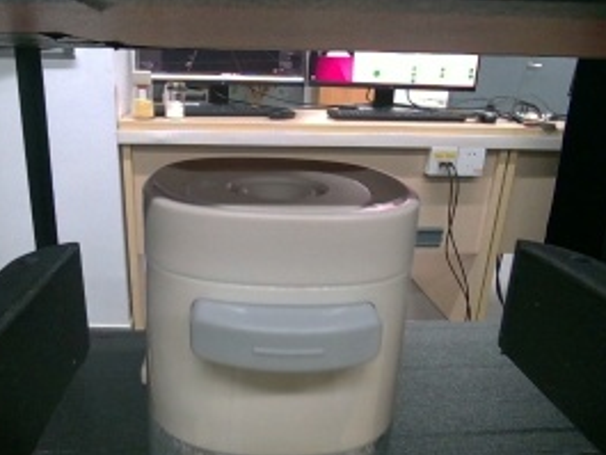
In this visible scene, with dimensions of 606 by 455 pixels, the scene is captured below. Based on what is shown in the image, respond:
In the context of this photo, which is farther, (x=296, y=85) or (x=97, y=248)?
(x=296, y=85)

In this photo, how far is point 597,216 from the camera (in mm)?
1483

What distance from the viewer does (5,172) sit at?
4.529 ft

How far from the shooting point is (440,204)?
1.70m

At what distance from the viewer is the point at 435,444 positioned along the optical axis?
0.41 meters

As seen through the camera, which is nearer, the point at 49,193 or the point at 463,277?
the point at 49,193

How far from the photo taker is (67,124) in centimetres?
138.6

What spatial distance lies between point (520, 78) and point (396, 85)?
0.61 meters

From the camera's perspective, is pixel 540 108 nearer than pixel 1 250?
No

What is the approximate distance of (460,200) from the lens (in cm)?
171.3

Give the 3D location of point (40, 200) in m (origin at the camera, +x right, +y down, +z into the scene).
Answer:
(-0.171, -0.018, 0.305)

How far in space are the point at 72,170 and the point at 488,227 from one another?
4.484 feet

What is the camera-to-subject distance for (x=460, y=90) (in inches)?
78.11

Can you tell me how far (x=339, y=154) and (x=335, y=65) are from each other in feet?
1.59

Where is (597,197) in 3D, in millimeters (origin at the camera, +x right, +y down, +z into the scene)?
(796, -80, 1459)

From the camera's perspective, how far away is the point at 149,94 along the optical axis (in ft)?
4.99

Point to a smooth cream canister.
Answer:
(280, 328)

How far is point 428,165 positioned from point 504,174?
0.27 metres
